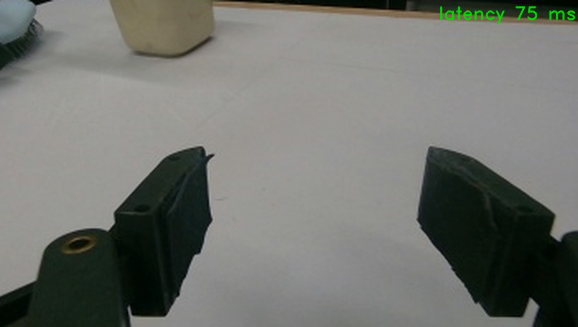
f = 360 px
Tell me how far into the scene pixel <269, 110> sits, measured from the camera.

26.7 centimeters

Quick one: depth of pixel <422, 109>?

25.5 centimeters

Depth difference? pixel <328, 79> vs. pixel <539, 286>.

23.4 centimeters

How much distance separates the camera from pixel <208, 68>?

33.8 centimeters

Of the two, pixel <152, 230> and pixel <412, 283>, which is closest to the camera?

pixel <152, 230>

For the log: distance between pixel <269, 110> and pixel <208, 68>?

10.7 centimeters

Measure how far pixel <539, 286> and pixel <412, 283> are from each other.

8.5 centimeters

